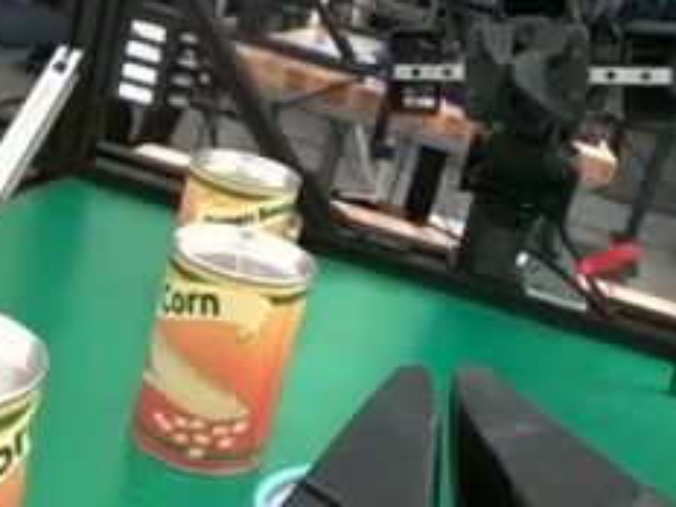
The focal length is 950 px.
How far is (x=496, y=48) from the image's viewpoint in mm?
553

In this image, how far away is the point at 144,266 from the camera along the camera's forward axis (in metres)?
0.668

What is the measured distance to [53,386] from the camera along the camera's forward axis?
484mm

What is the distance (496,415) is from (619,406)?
574 mm

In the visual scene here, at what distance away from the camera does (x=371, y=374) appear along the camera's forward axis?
23.01 inches

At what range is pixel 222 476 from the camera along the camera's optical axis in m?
0.442

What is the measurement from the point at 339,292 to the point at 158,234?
0.475ft

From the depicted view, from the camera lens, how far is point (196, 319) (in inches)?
16.39

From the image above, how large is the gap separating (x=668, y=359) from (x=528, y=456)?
27.55 inches

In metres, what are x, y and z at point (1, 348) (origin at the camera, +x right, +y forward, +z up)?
(-0.101, 0.295, -0.029)

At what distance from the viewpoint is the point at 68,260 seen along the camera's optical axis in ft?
2.106

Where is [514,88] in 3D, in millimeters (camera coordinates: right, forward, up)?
(100, 540, 93)

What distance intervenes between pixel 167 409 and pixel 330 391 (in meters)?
0.138

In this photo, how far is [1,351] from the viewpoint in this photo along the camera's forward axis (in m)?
0.294

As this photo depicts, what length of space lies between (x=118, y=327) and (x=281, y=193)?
0.416 ft

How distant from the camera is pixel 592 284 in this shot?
0.754m

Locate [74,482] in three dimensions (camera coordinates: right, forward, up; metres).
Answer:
(-0.111, 0.411, -0.097)
